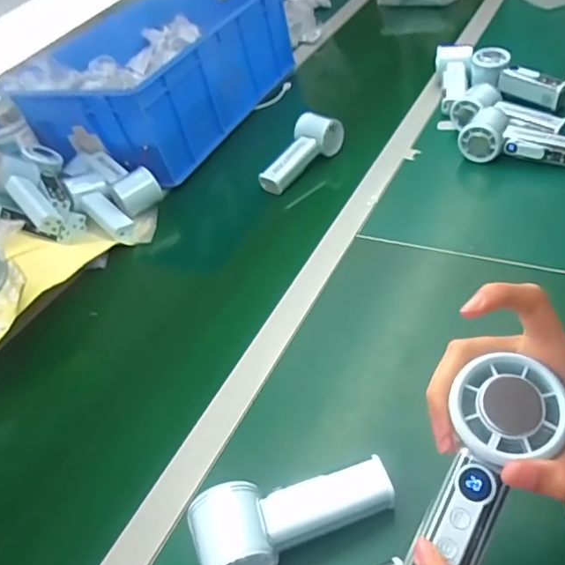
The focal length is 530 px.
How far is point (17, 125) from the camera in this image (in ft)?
2.819

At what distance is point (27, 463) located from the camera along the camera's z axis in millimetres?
765

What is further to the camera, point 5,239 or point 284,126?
point 284,126

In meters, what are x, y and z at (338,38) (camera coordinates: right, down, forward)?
(0.159, -0.683, 1.475)

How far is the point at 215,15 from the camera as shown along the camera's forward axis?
115.3cm

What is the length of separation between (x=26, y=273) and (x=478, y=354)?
0.577 m

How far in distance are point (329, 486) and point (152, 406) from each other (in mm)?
534

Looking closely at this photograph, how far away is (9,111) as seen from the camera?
0.849 meters

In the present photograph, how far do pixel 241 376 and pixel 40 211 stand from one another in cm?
39.8

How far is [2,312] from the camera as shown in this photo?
61.3 centimetres

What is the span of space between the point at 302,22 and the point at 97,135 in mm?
639

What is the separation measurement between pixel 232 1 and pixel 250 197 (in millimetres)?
436

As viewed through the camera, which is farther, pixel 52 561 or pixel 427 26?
pixel 427 26

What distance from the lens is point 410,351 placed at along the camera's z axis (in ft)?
1.720

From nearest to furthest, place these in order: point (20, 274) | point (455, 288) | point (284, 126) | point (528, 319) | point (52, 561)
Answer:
point (528, 319), point (455, 288), point (20, 274), point (52, 561), point (284, 126)

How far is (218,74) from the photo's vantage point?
905 millimetres

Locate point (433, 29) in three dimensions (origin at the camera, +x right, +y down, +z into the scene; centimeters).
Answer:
(40.1, -67.2, 138.7)

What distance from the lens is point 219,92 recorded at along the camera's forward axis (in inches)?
36.37

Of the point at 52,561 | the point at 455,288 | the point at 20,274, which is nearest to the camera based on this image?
the point at 455,288

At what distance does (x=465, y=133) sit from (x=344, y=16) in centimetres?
89.4

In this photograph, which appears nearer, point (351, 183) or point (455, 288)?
point (455, 288)

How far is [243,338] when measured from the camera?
3.197 ft

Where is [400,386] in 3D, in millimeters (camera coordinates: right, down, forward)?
(113, 99, 499)
